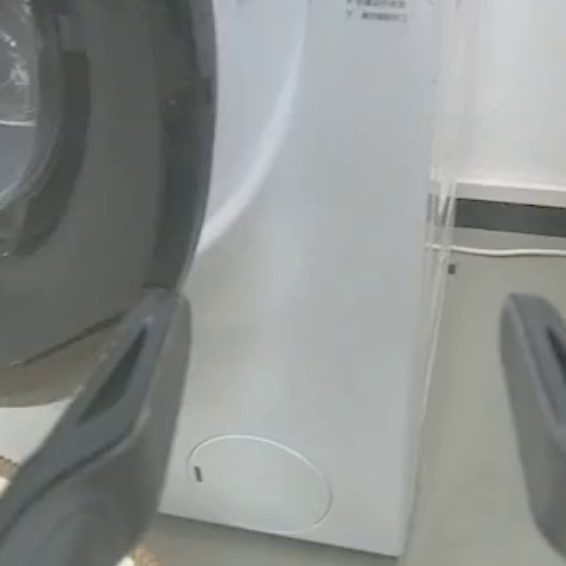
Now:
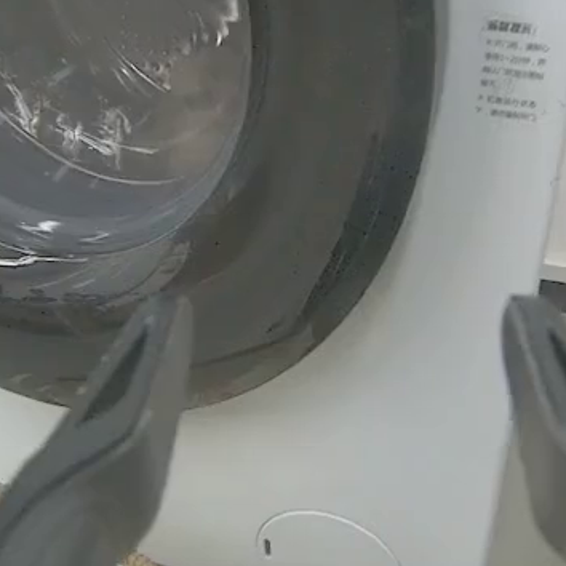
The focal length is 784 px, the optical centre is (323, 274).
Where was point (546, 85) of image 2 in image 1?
out of view
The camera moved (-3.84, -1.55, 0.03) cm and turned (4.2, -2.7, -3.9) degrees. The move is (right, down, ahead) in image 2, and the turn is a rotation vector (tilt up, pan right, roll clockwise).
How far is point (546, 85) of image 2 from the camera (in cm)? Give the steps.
In image 1: out of view, so can't triangulate
Estimated depth ≈ 36.7 cm
